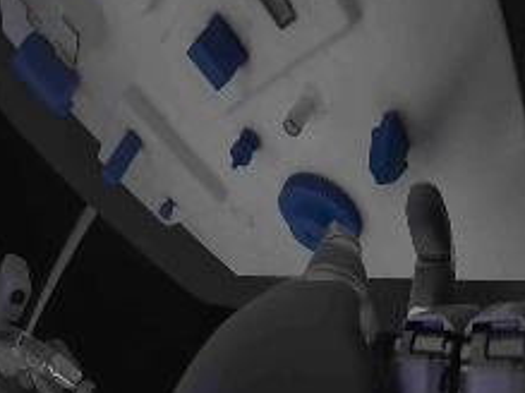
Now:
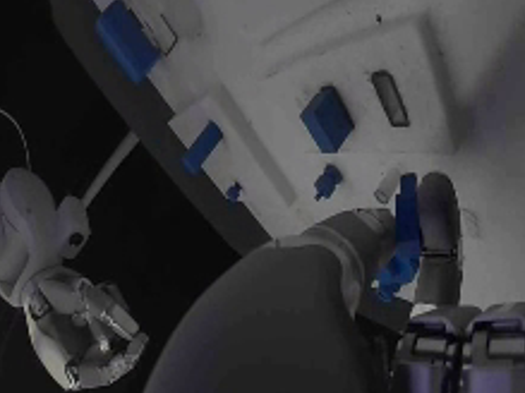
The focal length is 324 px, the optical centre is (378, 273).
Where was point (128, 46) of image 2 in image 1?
[46, 77]
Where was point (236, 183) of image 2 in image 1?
[168, 199]
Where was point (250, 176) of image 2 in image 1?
[179, 184]
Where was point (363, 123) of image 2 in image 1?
[254, 43]
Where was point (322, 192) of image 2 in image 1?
[239, 160]
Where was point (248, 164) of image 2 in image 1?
[173, 169]
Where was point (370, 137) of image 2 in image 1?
[265, 58]
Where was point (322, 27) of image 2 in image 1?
out of view
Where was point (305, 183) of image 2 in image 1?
[228, 167]
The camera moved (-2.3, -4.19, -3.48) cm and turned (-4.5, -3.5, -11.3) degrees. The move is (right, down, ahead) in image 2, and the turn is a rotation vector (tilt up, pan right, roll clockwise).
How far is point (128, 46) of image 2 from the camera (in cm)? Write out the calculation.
In image 1: (46, 77)
Lens distortion: too large to triangulate
Depth: about 20.3 cm
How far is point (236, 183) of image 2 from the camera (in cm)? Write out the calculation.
In image 1: (168, 199)
Lens distortion: too large to triangulate
Depth: about 31.3 cm
